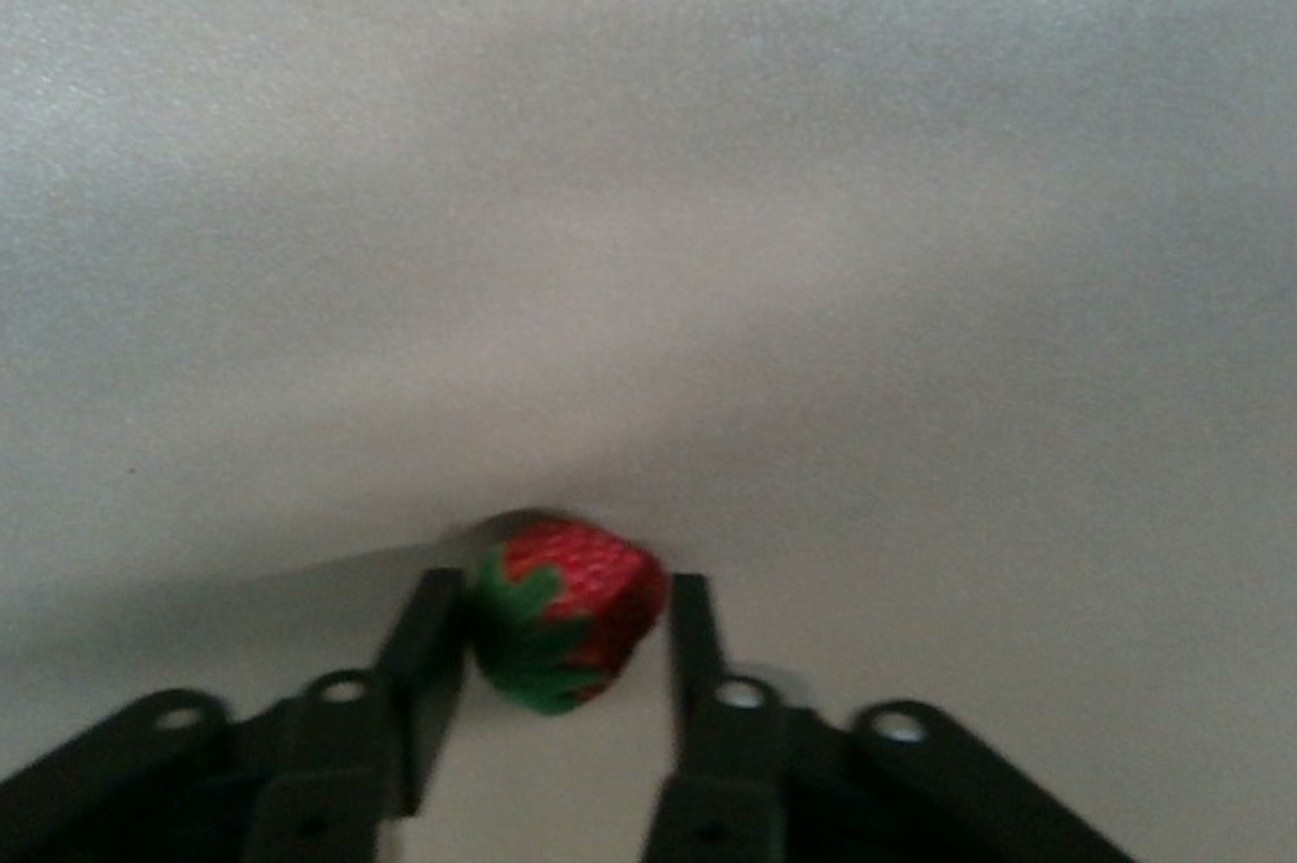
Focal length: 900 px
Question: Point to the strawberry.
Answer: (568,614)

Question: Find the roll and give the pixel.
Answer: no roll visible

